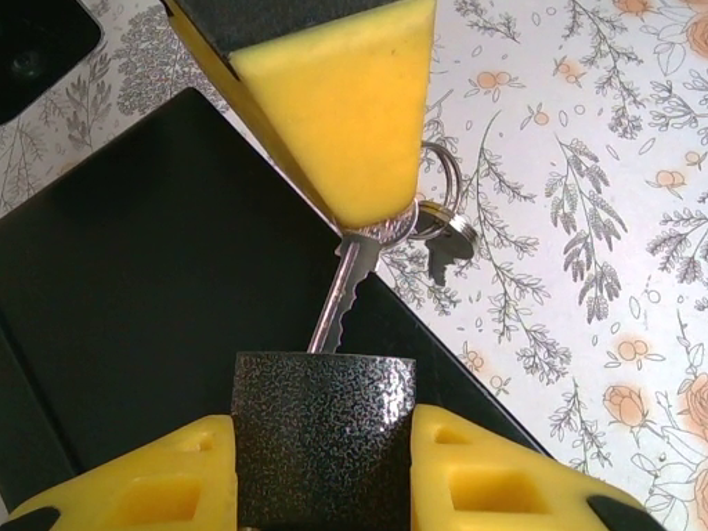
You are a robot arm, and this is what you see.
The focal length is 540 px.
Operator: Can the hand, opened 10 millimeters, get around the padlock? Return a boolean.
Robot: False
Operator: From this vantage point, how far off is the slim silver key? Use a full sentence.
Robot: Relative to the camera, the slim silver key sits at a depth of 104 millimeters.
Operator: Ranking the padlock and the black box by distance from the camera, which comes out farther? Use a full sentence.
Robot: Of the two, the padlock and the black box, the farther is the black box.
